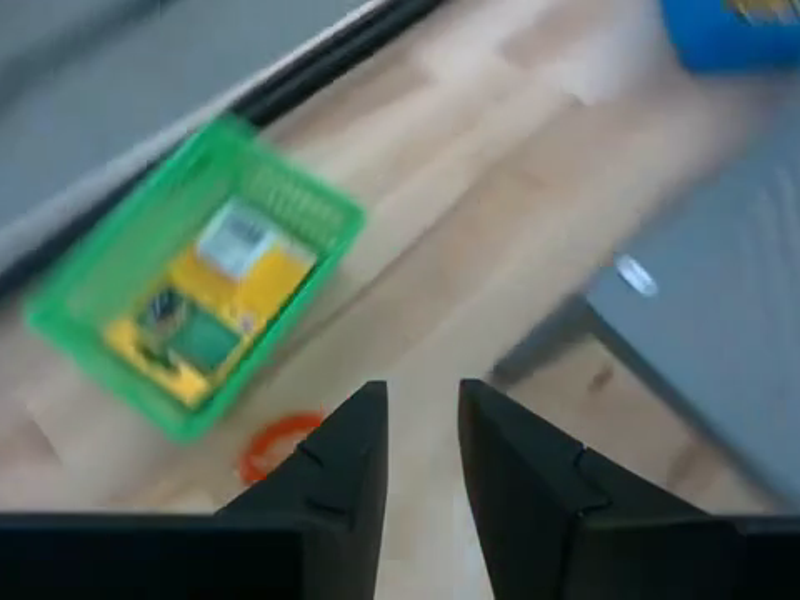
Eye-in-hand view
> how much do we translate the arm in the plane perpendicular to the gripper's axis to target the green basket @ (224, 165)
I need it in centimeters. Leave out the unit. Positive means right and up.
(-10.1, 2.4)
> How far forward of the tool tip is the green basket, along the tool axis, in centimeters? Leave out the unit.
22.8
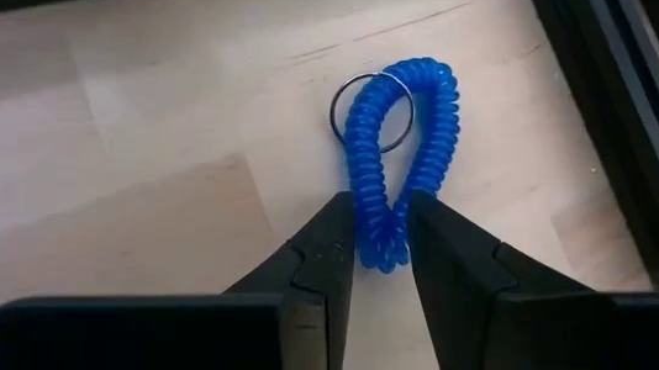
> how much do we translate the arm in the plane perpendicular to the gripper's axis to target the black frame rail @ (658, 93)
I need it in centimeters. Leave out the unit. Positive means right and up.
(9.0, 2.6)
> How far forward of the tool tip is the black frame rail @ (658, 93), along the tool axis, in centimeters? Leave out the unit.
3.3
